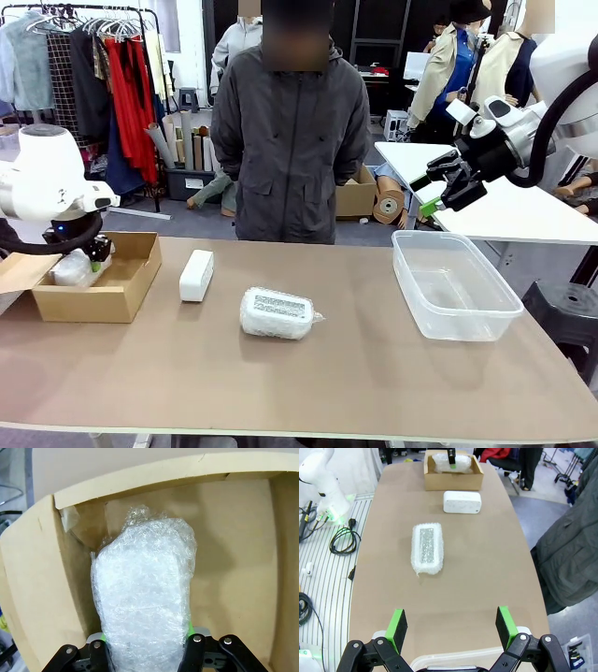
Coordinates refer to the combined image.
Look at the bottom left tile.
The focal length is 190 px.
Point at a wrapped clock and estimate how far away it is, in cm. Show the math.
Position in the image: (146, 604)
Edges: (93, 592), (189, 601)
Size in pixels = sqrt((189 - 93)^2 + (601 - 592)^2) = 96 px
Actual size: about 5.6 cm
Distance from the camera = focal length * actual size / size in pixels = 190 * 5.6 / 96 = 11.1 cm
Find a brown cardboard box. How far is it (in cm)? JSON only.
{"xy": [239, 541], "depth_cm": 17.5}
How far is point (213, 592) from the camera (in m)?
0.190
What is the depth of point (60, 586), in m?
0.119
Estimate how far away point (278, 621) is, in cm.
18.1
